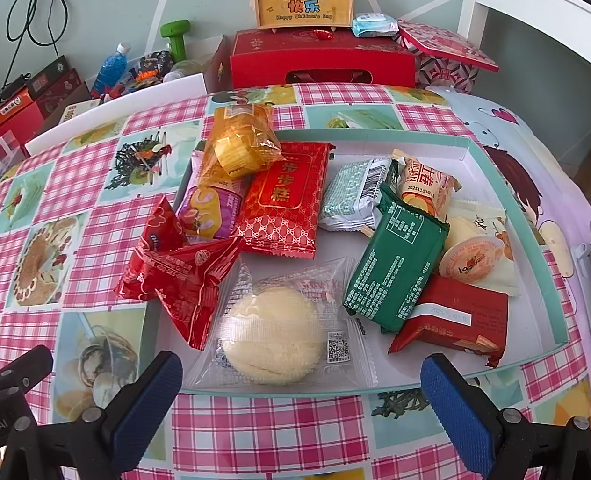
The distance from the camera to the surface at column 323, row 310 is 160 millimetres.
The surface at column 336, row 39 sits 464 millimetres from the camera.
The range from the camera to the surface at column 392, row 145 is 278 millimetres.
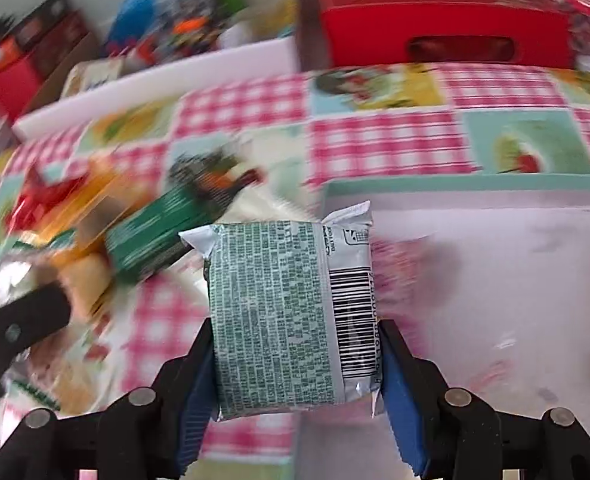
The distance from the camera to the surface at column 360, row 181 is 228 millimetres.
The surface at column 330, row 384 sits 105 millimetres from the camera.
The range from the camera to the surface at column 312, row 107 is 304 millimetres.
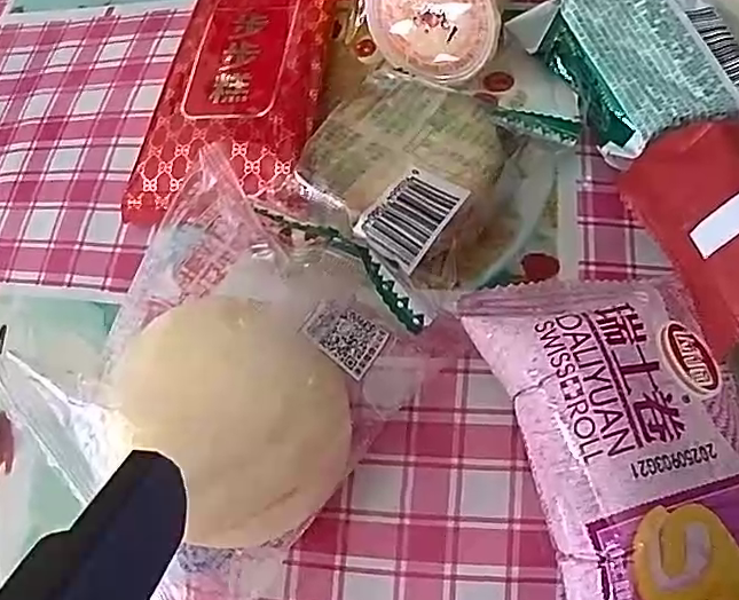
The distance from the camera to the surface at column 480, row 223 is 185 millimetres.
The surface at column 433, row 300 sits 189 millimetres from the camera.
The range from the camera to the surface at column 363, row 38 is 239 millimetres.
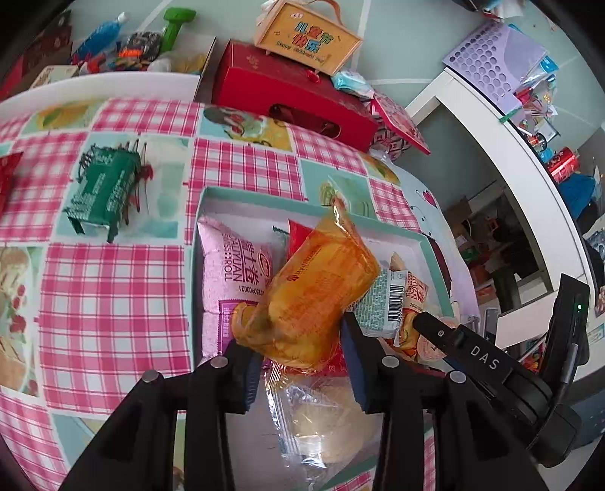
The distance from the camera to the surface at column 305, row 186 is 259 millimetres.
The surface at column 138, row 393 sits 54 millimetres from the camera.
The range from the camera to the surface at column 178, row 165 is 185 millimetres.
